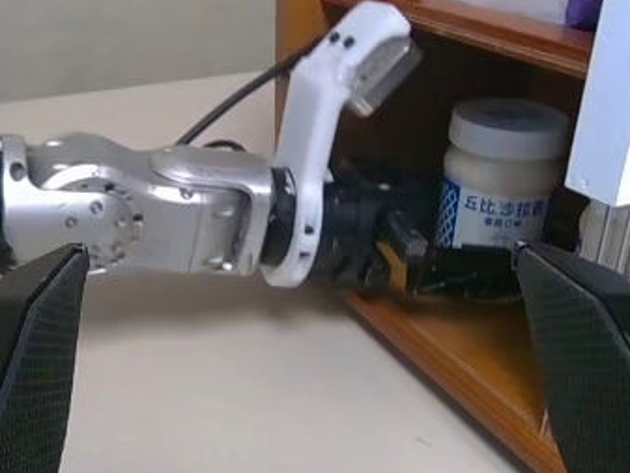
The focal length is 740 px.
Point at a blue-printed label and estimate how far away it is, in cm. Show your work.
Pixel: (473, 217)
Endpoints: (440, 211), (542, 228)
Apparent size = √((542 − 440)² + (228 − 211)²) = 103 px
Physical size ≈ 4.2 cm
Depth = focal length × physical size ÷ apparent size = 740 × 4.2 ÷ 103 = 30.2 cm
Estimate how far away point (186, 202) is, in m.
0.291
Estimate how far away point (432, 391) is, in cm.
31.1
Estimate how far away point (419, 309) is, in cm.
32.7
